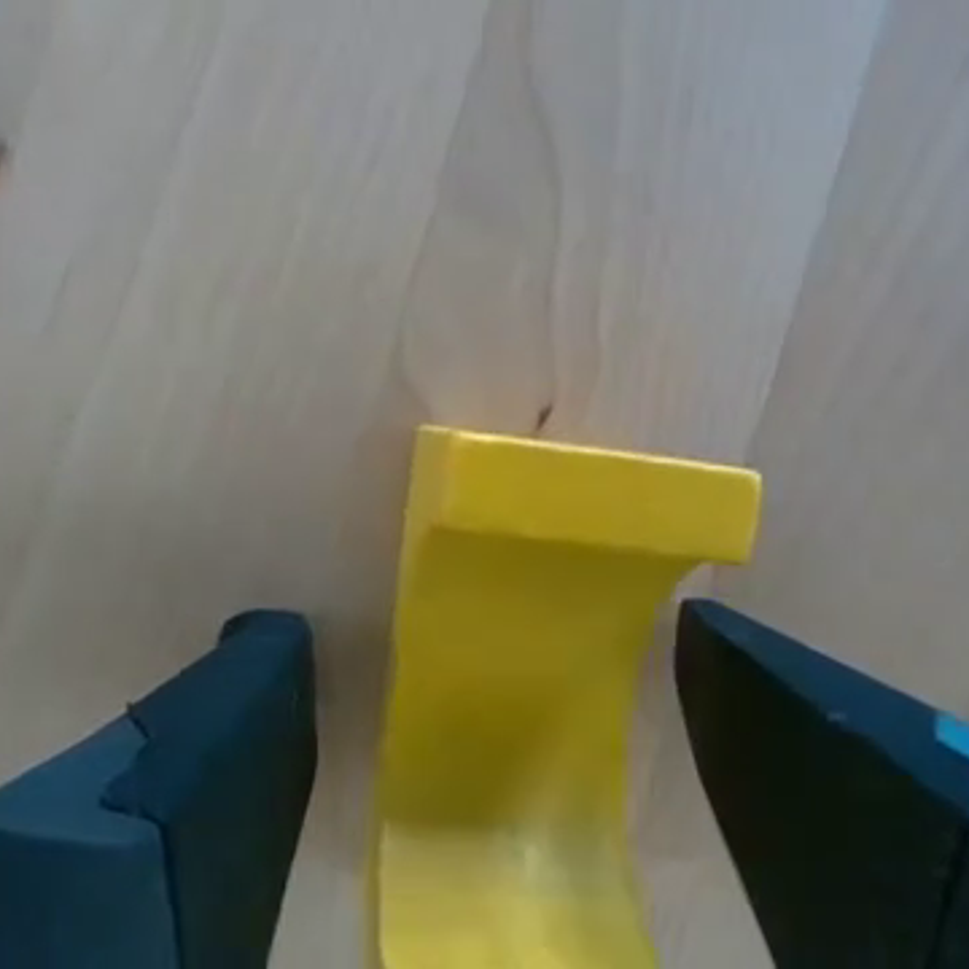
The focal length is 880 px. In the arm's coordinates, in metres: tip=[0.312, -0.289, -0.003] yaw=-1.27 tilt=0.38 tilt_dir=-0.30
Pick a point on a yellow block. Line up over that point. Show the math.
Yellow block: pixel (536, 674)
Going straight down, the gripper lands at: (483, 645)
Error right in the picture ~ 0.001 m
Error up in the picture ~ 0.000 m
Picture right, in the arm's axes = (cos(yaw), sin(yaw)) = (cos(-1.27), sin(-1.27)) = (0.296, -0.955)
Picture up, in the arm's axes = (-sin(yaw), cos(yaw)) = (0.955, 0.296)
Move = error right * picture right + error up * picture up = 0.001 * (0.296, -0.955) + 0.000 * (0.955, 0.296) = (0.000, -0.001) m
Goal = tip + move = (0.312, -0.289) + (0.000, -0.001) = (0.312, -0.290) m
Length of the move = sqrt(0.000**2 + (-0.001)**2) = 0.001 m
Lined up already (within 0.02 m)? 0.001 < 0.02, so yes
